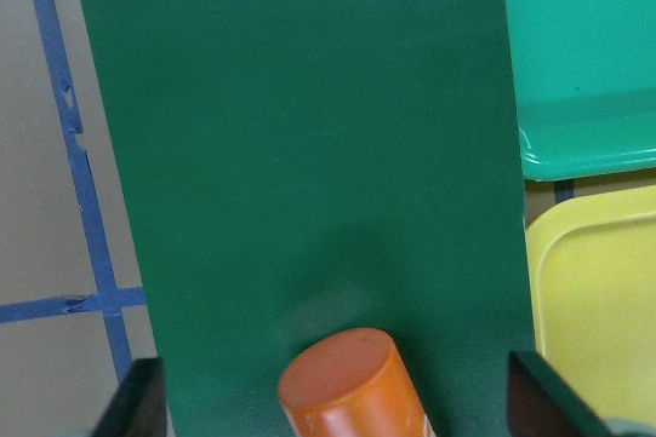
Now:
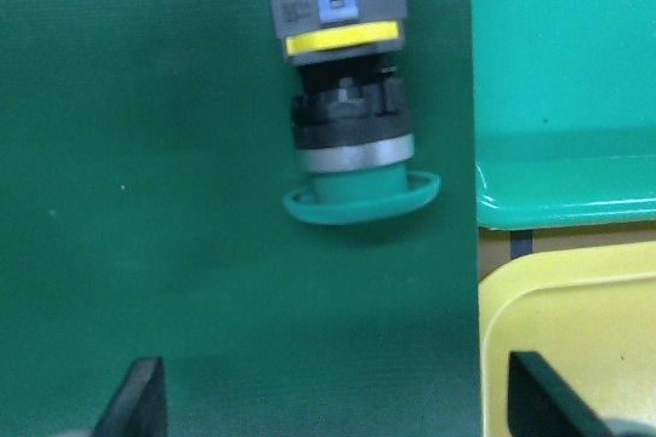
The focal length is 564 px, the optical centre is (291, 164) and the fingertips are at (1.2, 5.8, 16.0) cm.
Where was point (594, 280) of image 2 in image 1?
[630, 217]
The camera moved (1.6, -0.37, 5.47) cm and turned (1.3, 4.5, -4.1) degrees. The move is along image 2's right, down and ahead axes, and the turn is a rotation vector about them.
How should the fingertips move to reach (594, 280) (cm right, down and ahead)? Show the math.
Same point in image 1: (630, 217)
Lens distortion: small
Without the rotation = (630, 217) rotated by (-1.3, -4.5, 4.1) degrees = (568, 249)
Shift in y = 249 - 280 = -31 px
Pixels from centre = 249 - 164 = 85 px
Depth = (focal length · move down - pixels from centre · move ahead) / shift = (564 · (-0.37) - 85 · 5.47) / (-31) = (-208.68 - 464.95) / (-31) = -673.63 / (-31) = 21.7 cm
Right of the camera = (x - centre x) · depth / focal length = (594 - 291) · 21.7 / 564 = 11.7 cm
Down from the camera = (y - centre y) · depth / focal length = (280 - 164) · 21.7 / 564 = 4.5 cm
From the fingertips = (right, down, depth) - fingertips = (11.7, 4.5, 21.7) - (1.2, 5.8, 16.0) = (10.5, -1.3, 5.7) cm
Between the fingers? no
